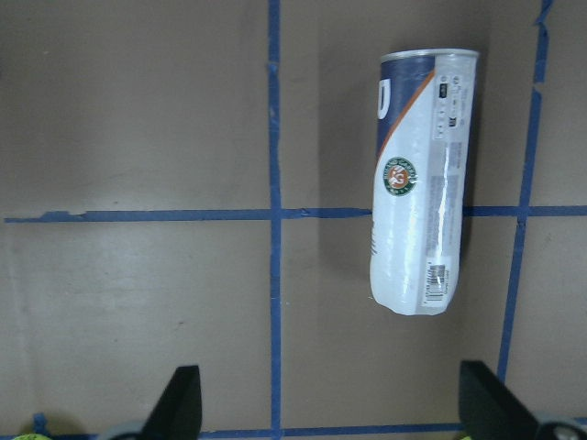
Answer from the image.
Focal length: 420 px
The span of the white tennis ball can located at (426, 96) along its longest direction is 0.21 m.
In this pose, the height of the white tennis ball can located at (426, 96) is 0.07 m.
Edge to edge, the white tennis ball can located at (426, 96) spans 0.07 m.
